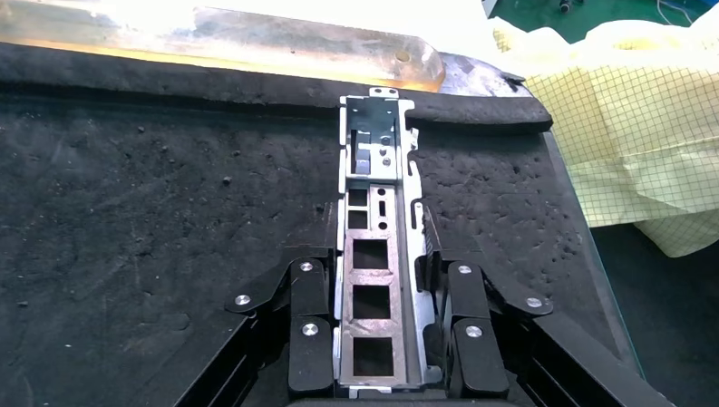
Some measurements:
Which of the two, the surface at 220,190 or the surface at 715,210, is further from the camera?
the surface at 715,210
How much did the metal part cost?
The photo can't show what the metal part cost.
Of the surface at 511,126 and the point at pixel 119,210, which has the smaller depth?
the point at pixel 119,210
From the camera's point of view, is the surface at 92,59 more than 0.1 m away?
yes
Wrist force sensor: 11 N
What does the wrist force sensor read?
The wrist force sensor reads 11 N.
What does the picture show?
A black two-fingered gripper is around a long silver metal part with square openings on a worn black surface, with a translucent yellowish bar and a yellow gridded cloth or garment nearby.
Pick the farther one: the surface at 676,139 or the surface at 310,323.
the surface at 676,139
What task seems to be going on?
The gripper seems to be picking up or placing a long metal part on a black work surface.
